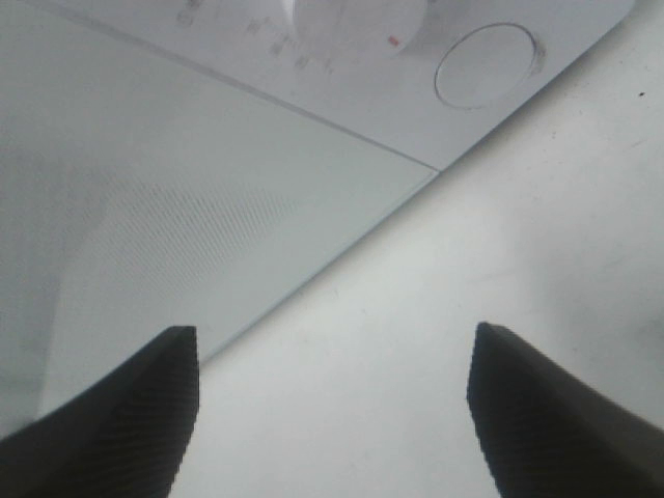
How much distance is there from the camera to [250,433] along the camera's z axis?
31.3 centimetres

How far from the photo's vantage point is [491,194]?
22.1cm

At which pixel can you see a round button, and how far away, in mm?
[490,64], 171 mm

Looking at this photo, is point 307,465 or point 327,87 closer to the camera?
point 327,87

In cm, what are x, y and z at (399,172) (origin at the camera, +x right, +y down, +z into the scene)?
(2.7, -2.3, 20.9)

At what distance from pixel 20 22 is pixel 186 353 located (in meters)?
0.095

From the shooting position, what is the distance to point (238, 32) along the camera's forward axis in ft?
0.475

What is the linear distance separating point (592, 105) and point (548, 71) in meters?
0.028

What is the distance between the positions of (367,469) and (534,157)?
0.502 feet

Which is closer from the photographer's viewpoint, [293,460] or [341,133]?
[341,133]

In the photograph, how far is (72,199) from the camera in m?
0.189

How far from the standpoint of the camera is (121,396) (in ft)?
0.278

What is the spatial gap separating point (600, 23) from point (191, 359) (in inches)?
6.28

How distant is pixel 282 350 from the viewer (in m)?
0.311

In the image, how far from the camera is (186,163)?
0.184 m

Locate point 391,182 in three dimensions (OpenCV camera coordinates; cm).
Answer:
(2.5, -1.9, 21.3)

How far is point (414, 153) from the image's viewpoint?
0.200 m

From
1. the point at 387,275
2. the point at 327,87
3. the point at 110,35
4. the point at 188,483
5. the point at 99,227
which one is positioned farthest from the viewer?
the point at 188,483
